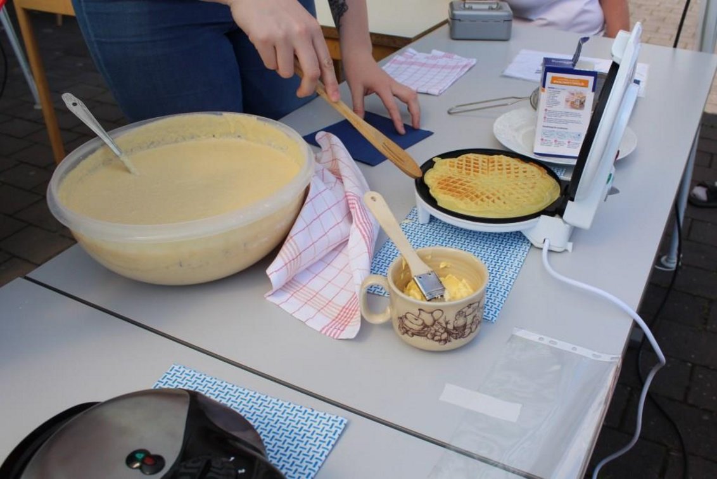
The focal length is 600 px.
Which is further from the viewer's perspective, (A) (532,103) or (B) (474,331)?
(A) (532,103)

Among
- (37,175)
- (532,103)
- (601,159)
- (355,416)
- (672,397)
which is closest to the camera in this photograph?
(355,416)

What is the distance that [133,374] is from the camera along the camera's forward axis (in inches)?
27.8

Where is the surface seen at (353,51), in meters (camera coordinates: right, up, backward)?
(-0.01, 0.40, -1.28)

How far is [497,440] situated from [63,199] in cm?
65

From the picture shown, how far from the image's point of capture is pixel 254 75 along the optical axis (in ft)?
4.32

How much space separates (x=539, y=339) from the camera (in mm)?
738

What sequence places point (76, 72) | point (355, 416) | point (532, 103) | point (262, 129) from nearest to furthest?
point (355, 416) → point (262, 129) → point (532, 103) → point (76, 72)

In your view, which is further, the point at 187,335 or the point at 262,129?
the point at 262,129

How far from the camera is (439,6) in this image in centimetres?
225

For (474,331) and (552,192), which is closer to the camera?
(474,331)

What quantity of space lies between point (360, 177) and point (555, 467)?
1.85 feet

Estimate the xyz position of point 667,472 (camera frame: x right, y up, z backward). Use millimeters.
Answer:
(756, -569, -1454)

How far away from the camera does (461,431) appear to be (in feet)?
2.07

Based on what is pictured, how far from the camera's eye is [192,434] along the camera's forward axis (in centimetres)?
47

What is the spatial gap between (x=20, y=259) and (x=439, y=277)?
81.0 inches

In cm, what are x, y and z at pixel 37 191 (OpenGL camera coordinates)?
(-145, 22, -268)

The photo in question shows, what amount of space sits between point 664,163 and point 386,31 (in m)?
1.23

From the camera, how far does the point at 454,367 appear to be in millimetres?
704

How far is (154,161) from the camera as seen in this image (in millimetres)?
951

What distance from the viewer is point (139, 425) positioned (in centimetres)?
47

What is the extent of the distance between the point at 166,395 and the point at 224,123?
0.60 meters

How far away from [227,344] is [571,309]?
446mm
